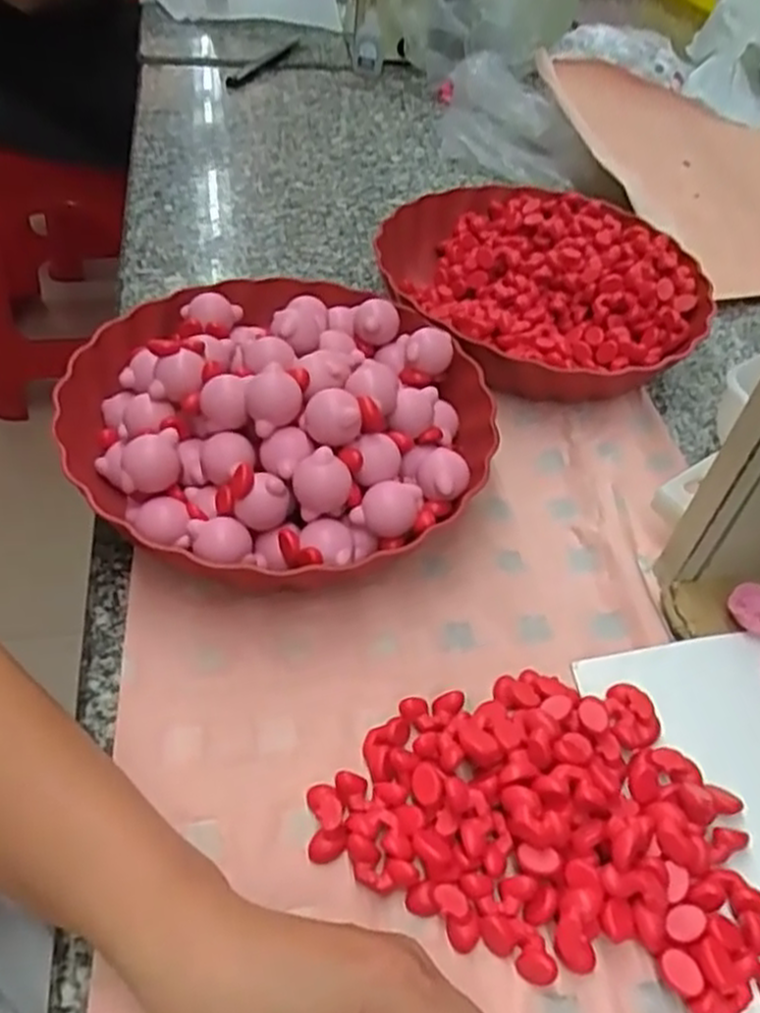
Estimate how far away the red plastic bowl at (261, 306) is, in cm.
45.2
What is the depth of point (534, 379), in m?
0.56
